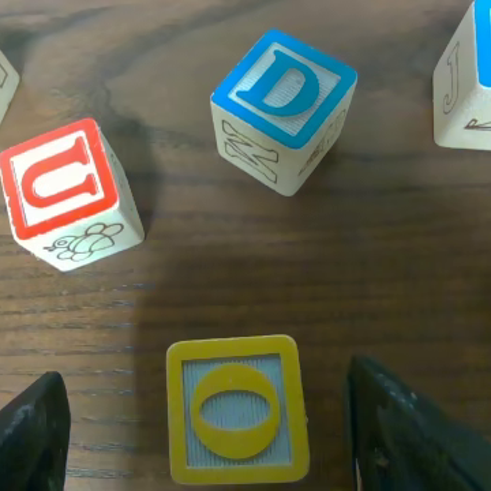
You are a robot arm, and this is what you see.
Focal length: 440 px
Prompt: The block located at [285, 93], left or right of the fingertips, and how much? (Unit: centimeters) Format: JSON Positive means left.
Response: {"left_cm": -2.4}

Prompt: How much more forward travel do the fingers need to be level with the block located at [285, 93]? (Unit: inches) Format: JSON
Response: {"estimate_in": 2.1}

